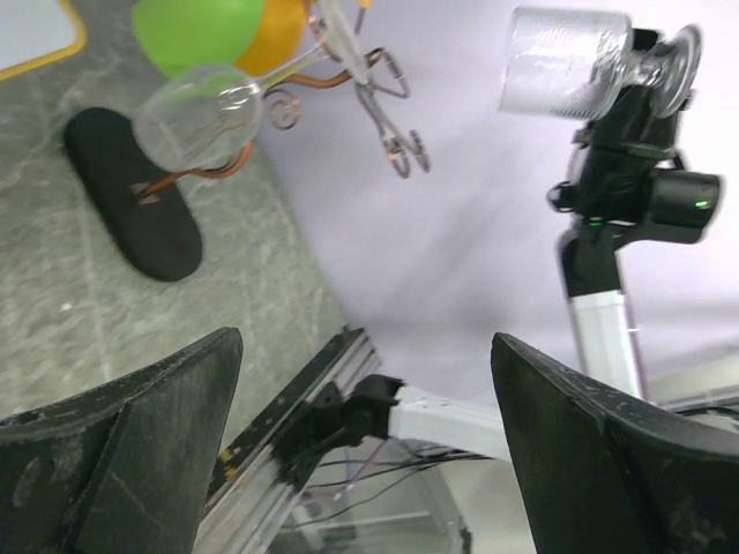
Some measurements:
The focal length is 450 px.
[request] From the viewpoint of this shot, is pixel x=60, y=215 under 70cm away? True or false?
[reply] True
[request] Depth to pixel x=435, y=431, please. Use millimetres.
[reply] It's about 581mm away.
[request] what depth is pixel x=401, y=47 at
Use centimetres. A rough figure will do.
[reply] Its depth is about 76cm.
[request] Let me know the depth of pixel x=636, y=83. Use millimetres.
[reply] Approximately 317mm.
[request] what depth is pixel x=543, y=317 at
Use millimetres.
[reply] It's 823mm away.
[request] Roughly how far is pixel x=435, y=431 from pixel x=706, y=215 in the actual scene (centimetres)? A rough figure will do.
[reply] Roughly 38cm.
